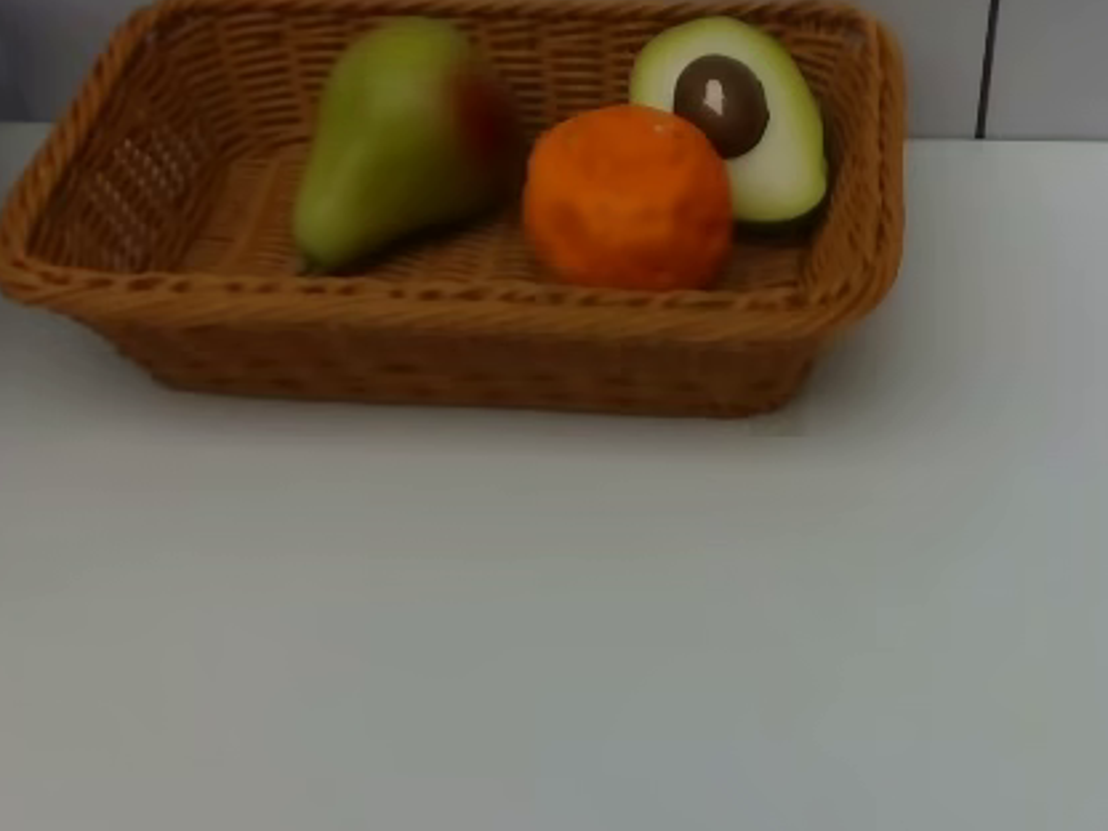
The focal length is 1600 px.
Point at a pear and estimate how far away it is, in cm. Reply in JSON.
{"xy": [414, 150], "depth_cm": 57.0}
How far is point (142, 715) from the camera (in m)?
0.480
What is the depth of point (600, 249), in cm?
54.1
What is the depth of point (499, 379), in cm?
54.3
